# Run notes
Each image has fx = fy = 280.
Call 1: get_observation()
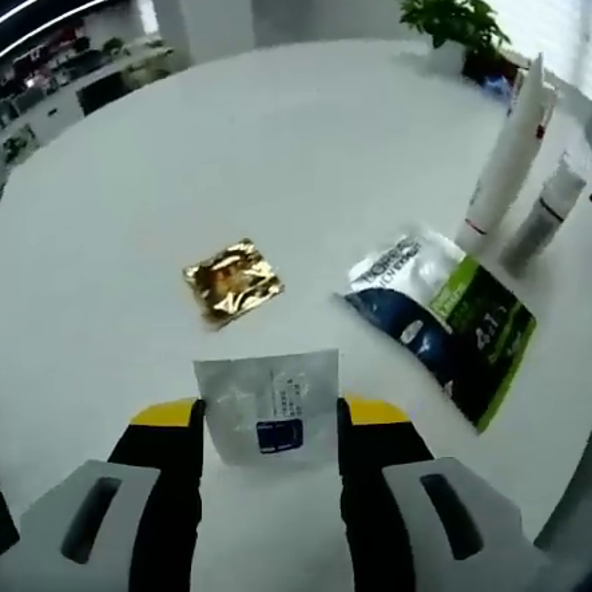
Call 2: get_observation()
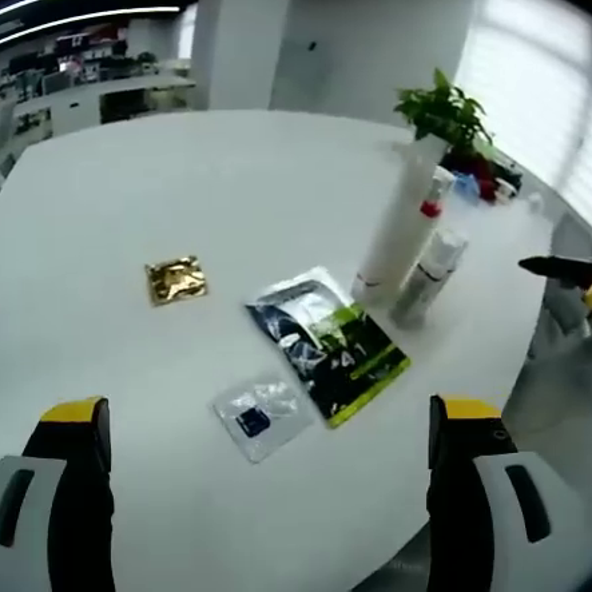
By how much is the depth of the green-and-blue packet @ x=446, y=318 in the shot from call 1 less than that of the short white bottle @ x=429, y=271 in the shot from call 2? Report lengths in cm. 6.5 centimetres
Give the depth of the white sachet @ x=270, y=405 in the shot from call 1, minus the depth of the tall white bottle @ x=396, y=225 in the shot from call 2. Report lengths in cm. -11.5 centimetres
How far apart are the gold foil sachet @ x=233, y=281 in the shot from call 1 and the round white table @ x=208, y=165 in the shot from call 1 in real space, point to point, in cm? 18.1 centimetres
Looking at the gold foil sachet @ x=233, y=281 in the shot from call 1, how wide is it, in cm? 6.2 centimetres
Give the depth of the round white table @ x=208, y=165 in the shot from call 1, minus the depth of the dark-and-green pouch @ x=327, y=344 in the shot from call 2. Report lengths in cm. 5.8 centimetres
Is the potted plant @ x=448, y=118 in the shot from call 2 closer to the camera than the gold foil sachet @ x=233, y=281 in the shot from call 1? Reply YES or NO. NO
